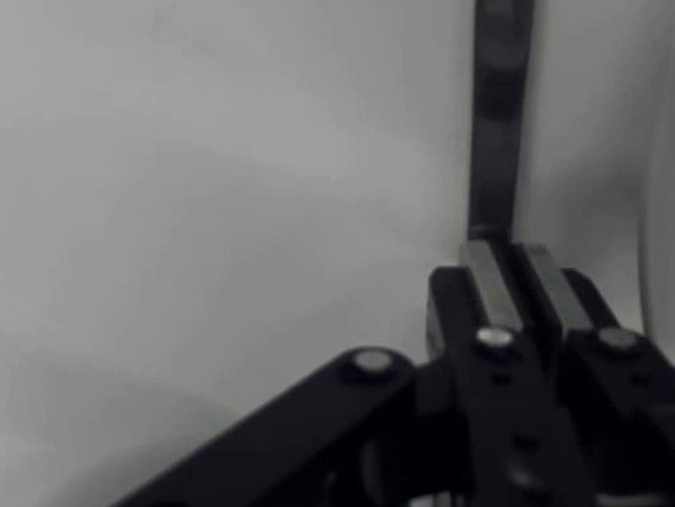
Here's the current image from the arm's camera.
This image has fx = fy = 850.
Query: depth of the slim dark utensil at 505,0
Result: around 16.3 cm
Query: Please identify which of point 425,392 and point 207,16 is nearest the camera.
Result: point 425,392
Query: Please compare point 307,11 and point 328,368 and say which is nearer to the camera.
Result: point 328,368
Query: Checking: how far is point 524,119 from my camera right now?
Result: around 16.8 cm
